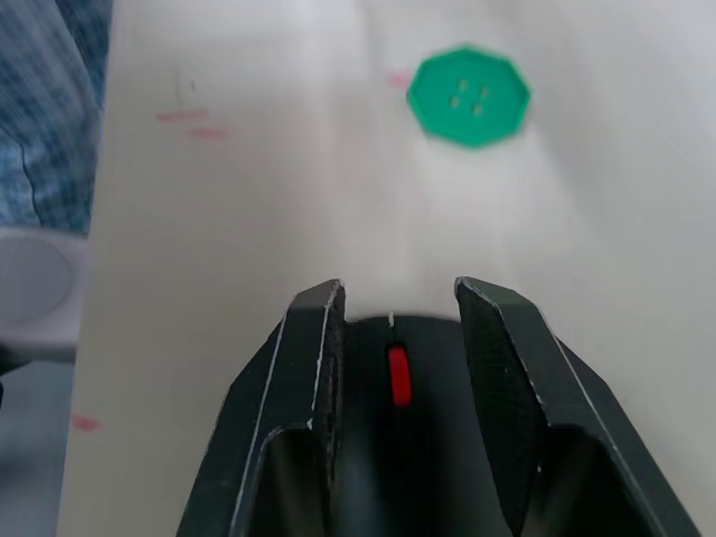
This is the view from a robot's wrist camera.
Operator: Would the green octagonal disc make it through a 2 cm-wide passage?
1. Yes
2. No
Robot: 2
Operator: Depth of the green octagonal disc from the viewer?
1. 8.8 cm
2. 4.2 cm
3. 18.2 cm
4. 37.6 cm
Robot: 3
